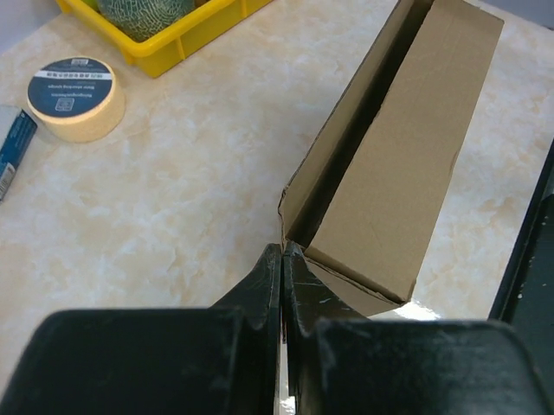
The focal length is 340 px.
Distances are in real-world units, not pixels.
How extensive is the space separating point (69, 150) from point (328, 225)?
1.212 feet

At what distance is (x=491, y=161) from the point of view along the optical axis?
17.09 inches

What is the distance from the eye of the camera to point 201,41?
18.78 inches

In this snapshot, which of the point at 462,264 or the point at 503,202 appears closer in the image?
the point at 462,264

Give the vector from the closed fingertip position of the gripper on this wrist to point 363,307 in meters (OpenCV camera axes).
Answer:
(0.047, 0.038, 0.046)

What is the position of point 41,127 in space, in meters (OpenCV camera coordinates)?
(-0.299, -0.101, 0.417)

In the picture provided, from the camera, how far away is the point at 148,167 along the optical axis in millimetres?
403

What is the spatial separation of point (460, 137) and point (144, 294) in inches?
12.28

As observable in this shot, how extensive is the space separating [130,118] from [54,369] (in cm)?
45.6

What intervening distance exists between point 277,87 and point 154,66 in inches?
6.50

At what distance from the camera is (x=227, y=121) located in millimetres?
438

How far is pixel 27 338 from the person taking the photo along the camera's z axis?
1.042ft

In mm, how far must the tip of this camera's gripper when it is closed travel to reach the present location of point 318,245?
31

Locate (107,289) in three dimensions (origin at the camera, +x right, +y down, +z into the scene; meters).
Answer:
(-0.176, 0.083, 0.341)

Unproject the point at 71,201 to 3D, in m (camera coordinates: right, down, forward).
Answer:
(-0.237, -0.007, 0.379)

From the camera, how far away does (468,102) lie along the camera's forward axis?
9.03 inches

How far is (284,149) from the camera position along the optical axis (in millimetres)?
424

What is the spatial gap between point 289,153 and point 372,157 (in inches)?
8.98

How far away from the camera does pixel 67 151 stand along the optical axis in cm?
40.6

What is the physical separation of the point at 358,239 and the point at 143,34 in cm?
39.5

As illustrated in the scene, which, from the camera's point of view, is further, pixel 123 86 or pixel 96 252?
pixel 123 86

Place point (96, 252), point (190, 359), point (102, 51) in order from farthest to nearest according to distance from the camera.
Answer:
point (102, 51)
point (96, 252)
point (190, 359)

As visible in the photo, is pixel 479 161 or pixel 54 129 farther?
pixel 479 161

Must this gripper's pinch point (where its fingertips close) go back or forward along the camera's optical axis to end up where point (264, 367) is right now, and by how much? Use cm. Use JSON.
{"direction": "back", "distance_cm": 9.3}

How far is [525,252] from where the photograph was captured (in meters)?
0.38

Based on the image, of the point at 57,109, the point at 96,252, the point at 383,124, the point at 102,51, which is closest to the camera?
the point at 383,124

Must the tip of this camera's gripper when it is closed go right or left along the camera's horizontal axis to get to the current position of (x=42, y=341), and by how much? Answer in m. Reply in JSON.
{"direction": "left", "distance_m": 0.025}
